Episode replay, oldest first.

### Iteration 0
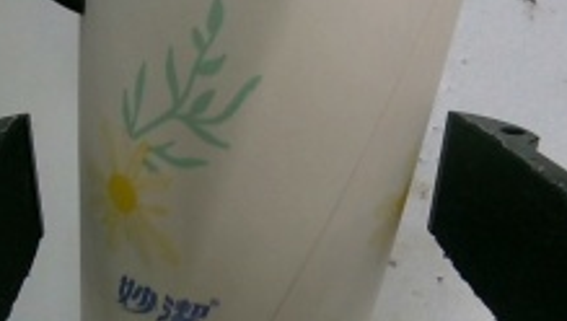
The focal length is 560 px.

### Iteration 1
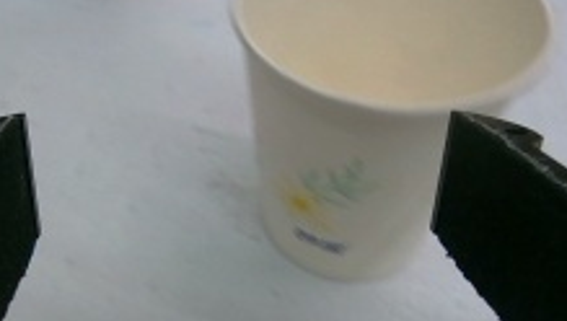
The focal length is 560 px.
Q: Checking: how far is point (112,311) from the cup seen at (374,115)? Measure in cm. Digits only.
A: 9.8
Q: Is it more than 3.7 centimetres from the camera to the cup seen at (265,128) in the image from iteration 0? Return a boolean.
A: True
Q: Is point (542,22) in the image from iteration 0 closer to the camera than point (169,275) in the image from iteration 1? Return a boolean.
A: False
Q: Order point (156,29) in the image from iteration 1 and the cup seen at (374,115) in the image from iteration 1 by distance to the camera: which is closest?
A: cup seen at (374,115) in the image from iteration 1
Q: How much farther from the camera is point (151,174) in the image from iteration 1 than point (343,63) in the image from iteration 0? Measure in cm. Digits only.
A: 13.2
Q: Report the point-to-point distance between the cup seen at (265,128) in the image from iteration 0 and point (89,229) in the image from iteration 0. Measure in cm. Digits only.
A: 3.2
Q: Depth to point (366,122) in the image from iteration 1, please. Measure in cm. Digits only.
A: 12.3
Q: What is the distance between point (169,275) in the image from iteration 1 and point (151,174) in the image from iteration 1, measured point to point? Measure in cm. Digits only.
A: 4.3
